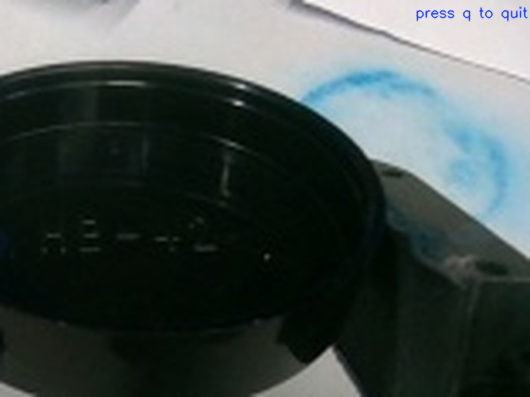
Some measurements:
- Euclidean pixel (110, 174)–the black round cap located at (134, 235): 0.009 m
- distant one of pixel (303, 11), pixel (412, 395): pixel (303, 11)
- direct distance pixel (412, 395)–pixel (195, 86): 0.045 m
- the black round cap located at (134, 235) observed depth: 0.091 m
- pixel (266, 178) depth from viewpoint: 0.095 m
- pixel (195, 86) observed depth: 0.095 m
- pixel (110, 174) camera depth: 0.093 m
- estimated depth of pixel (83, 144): 0.092 m
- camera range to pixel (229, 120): 0.096 m
